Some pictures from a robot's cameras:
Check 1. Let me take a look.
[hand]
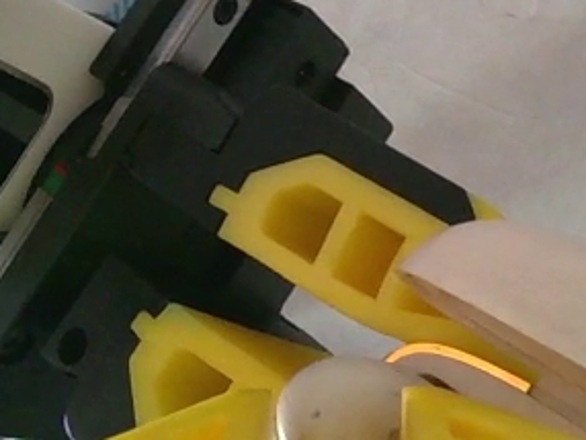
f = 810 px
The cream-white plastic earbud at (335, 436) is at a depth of 90 mm.
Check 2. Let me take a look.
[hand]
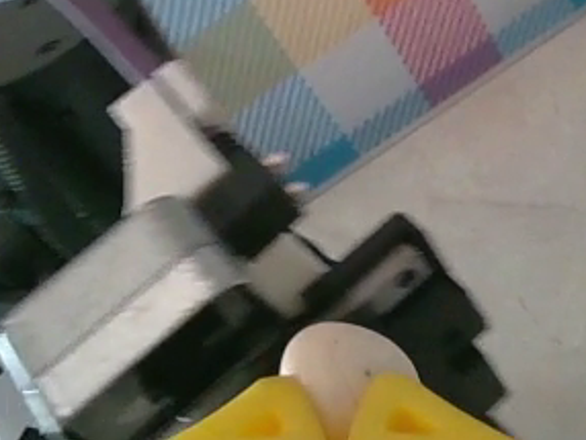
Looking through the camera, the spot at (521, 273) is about 543 mm away.
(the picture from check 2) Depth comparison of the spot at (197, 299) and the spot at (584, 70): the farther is the spot at (584, 70).
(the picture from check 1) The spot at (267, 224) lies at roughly 132 mm from the camera.
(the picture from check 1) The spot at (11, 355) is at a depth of 161 mm.
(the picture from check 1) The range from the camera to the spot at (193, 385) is 137 mm.
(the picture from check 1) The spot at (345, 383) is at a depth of 93 mm.
